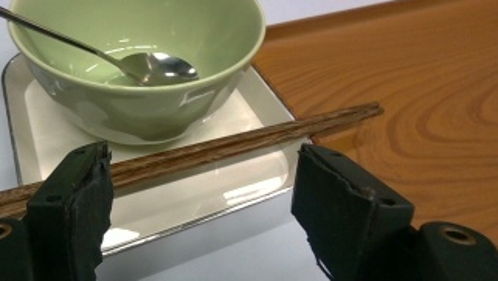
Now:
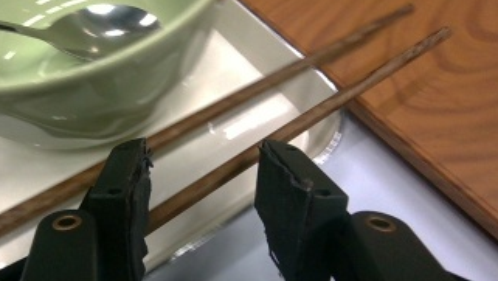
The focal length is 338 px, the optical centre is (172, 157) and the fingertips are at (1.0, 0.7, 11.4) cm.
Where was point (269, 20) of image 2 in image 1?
[276, 90]
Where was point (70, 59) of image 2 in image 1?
[128, 82]
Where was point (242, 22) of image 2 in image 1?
[256, 87]
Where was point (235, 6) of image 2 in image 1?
[253, 75]
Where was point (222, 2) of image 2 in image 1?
[246, 70]
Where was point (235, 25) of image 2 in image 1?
[251, 88]
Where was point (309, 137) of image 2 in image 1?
[280, 181]
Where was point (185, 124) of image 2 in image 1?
[204, 146]
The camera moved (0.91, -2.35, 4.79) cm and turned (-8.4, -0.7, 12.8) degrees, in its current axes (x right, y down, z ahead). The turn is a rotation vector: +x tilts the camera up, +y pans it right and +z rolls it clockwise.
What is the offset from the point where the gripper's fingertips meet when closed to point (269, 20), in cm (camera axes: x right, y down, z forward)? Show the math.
Match in image 1: (276, 90)
Lens distortion: small
Corrected for the turn = (276, 90) rotated by (8.4, 0.7, -12.8) degrees = (261, 13)
Disparity in x = 261 - 269 = -8 px, too small to triangulate
Estimated depth ≈ 15.4 cm
Right of the camera = (x - centre x) * depth / focal length = (269 - 172) * 15.4 / 338 = 4.4 cm
Down from the camera = (y - centre y) * depth / focal length = (20 - 157) * 15.4 / 338 = -6.2 cm
From the fingertips = (right, down, depth) - fingertips = (4.4, -6.2, 15.4) - (1.0, 0.7, 11.4) = (3.4, -6.9, 4.0) cm
If I closed now, would that point be between the fingertips? no
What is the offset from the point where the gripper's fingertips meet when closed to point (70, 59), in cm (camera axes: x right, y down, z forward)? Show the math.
Match in image 1: (128, 82)
Lens distortion: small
Corrected for the turn = (128, 82) rotated by (8.4, 0.7, -12.8) degrees = (109, 40)
Disparity in x = 109 - 70 = 39 px
Pixels from centre = 109 - 172 = -63 px
Depth = (focal length * move right - pixels from centre * move ahead) / disparity = (338 * 0.91 - (-63) * 4.79) / 39 = (307.58 - (-301.77)) / 39 = 609.35 / 39 = 15.6 cm
Right of the camera = (x - centre x) * depth / focal length = (70 - 172) * 15.6 / 338 = -4.7 cm
Down from the camera = (y - centre y) * depth / focal length = (59 - 157) * 15.6 / 338 = -4.5 cm
From the fingertips = (right, down, depth) - fingertips = (-4.7, -4.5, 15.6) - (1.0, 0.7, 11.4) = (-5.7, -5.2, 4.2) cm
If I closed now, would that point be between the fingertips? no
